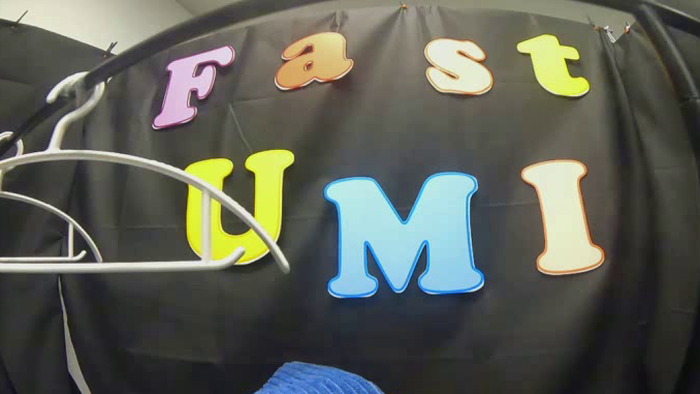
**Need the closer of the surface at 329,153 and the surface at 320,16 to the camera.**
surface at 329,153

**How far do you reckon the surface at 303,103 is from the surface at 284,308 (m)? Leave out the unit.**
0.619

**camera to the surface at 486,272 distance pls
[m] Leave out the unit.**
0.691

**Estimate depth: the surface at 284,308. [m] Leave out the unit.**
0.738

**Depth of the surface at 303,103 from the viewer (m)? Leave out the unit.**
0.902

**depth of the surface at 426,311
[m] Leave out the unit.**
0.692

